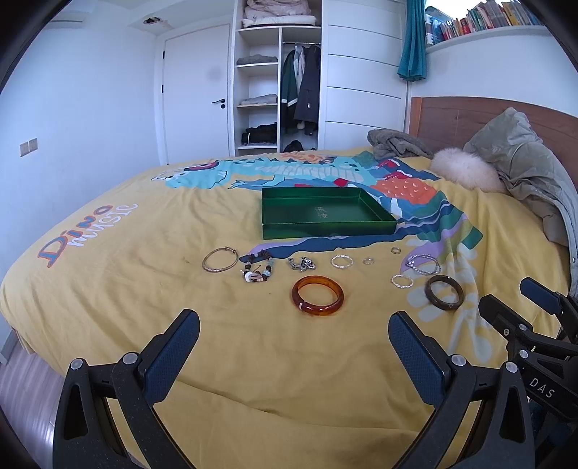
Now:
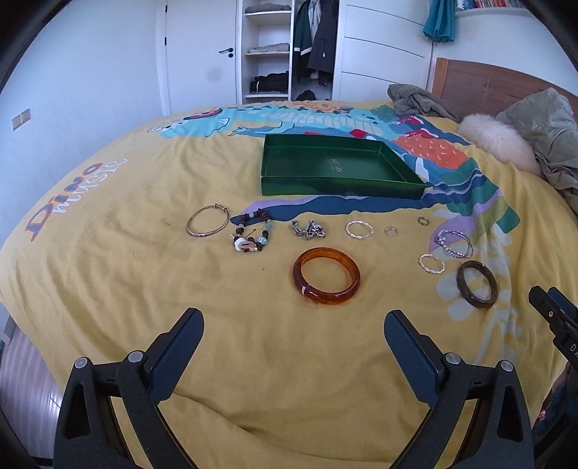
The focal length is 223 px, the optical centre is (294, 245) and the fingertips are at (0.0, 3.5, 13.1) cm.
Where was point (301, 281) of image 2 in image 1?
[299, 299]
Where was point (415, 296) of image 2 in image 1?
[390, 306]
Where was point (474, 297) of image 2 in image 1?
[442, 302]
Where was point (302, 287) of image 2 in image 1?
[300, 303]
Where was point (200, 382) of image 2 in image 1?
[223, 379]
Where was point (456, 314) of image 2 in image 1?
[426, 316]
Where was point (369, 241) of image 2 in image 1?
[350, 269]
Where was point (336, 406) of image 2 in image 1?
[334, 388]
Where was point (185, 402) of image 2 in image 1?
[210, 396]
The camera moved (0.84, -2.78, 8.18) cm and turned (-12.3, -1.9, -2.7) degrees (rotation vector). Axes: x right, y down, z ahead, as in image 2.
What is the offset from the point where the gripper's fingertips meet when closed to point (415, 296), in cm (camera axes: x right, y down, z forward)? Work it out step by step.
Same point in image 1: (390, 306)
Lens distortion: large, but it mostly cancels out here
Without the rotation = (390, 306) rotated by (12.3, 1.9, 2.7) degrees = (393, 262)
Shift in y = 262 - 296 = -34 px
Pixels from centre = 262 - 245 = 17 px
Depth = (focal length × move down - pixels from centre × move ahead) / shift = (223 × (-2.78) - 17 × 8.18) / (-34) = (-619.94 - 139.06) / (-34) = -759 / (-34) = 22.3 cm
Right of the camera ≈ 13.9 cm
Down from the camera ≈ 5.8 cm
From the fingertips = (right, down, depth) - fingertips = (13.9, 5.8, 22.3) - (0.0, 3.5, 13.1) = (13.9, 2.3, 9.2) cm
Would the fingertips close on that exact spot? no
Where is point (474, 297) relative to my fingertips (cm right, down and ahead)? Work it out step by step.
Same point in image 1: (442, 302)
Lens distortion: large, but it mostly cancels out here
Without the rotation = (442, 302) rotated by (12.3, 1.9, 2.7) degrees = (446, 261)
Shift in y = 261 - 297 = -36 px
Pixels from centre = 261 - 245 = 16 px
Depth = (focal length × move down - pixels from centre × move ahead) / shift = (223 × (-2.78) - 16 × 8.18) / (-36) = (-619.94 - 130.88) / (-36) = -750.82 / (-36) = 20.9 cm
Right of the camera ≈ 23.0 cm
Down from the camera ≈ 6.5 cm
From the fingertips = (right, down, depth) - fingertips = (23.0, 6.5, 20.9) - (0.0, 3.5, 13.1) = (23.0, 3.0, 7.8) cm
Would the fingertips close on that exact spot? no
